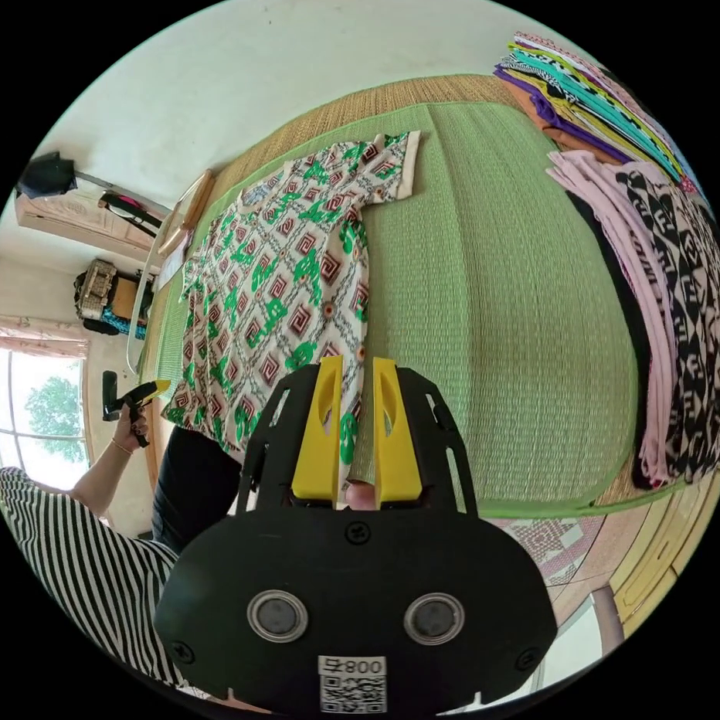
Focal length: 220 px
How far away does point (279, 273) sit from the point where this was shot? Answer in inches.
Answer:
14.1 inches
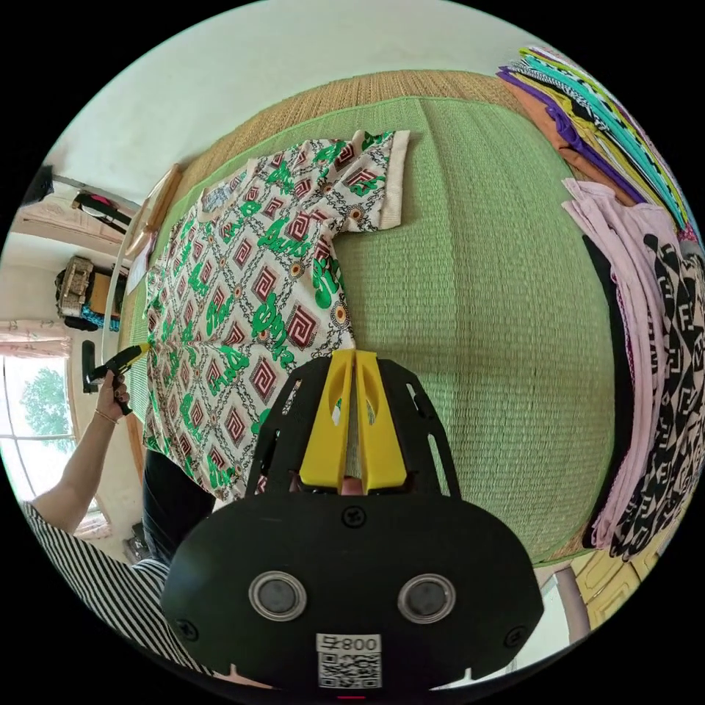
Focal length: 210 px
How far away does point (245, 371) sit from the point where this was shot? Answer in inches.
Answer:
10.3 inches
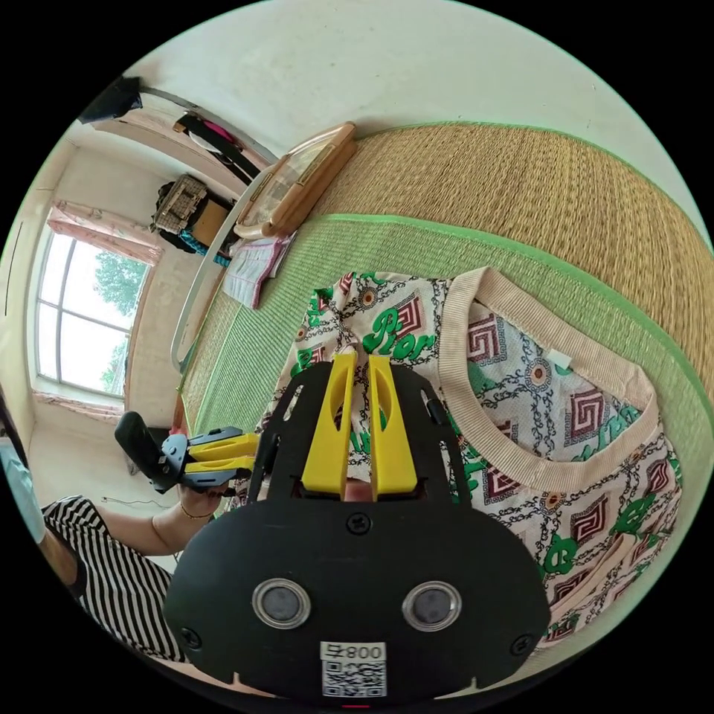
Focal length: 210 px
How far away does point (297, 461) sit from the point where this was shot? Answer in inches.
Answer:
2.5 inches
